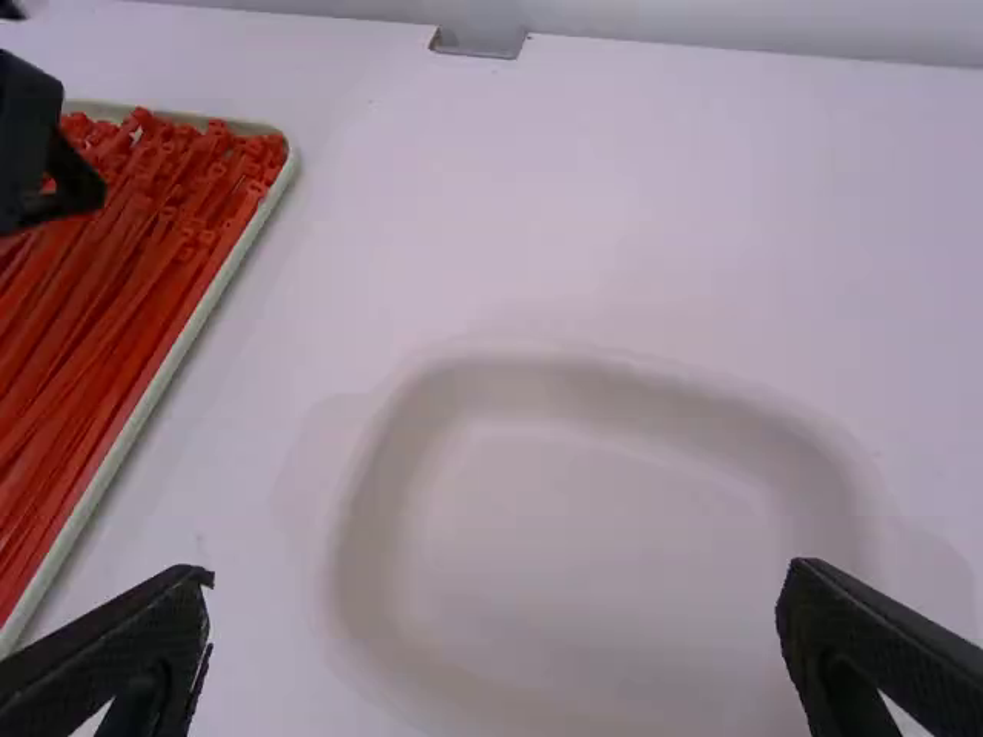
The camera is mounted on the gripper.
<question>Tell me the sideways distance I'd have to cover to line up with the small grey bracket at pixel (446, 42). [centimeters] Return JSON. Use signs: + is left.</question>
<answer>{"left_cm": 3.6}</answer>
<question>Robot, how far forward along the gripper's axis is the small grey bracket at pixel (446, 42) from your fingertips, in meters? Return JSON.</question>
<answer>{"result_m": 0.415}</answer>
